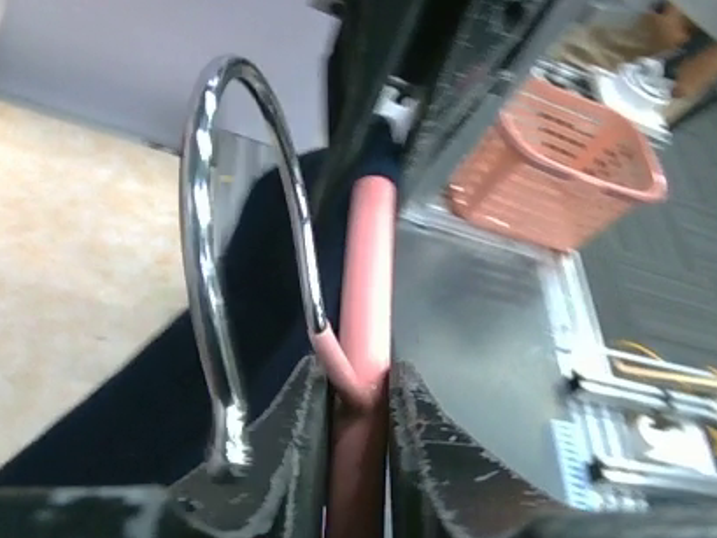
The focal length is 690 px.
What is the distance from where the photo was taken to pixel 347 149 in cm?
20.4

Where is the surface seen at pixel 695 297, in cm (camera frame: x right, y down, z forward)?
(143.8, 12.1, 291.2)

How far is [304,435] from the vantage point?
99 millimetres

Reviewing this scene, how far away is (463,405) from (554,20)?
26.47 inches

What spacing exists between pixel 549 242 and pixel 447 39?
92.8 centimetres

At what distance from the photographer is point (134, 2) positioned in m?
0.768

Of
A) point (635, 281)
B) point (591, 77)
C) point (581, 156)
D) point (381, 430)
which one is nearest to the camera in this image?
point (381, 430)

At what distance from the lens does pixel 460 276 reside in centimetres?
97.2

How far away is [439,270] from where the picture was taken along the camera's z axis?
3.140 ft

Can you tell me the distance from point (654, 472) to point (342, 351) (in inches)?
34.92

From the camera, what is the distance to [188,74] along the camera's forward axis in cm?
84.4

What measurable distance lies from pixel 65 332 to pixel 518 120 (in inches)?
30.52

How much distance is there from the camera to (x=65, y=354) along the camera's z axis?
65.4 cm

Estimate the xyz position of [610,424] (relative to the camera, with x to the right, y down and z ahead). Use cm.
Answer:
(34.6, 21.4, 93.1)

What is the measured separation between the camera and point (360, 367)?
0.455ft

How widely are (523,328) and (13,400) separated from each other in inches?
25.66

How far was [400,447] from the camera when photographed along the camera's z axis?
0.095 meters

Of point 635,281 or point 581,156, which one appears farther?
point 635,281

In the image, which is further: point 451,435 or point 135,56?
point 135,56

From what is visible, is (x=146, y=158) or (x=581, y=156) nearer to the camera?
(x=146, y=158)

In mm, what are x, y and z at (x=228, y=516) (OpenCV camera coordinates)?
(-13, 25, 69)

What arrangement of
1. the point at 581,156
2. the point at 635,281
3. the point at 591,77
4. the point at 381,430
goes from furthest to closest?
the point at 635,281, the point at 591,77, the point at 581,156, the point at 381,430

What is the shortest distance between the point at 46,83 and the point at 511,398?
697 millimetres
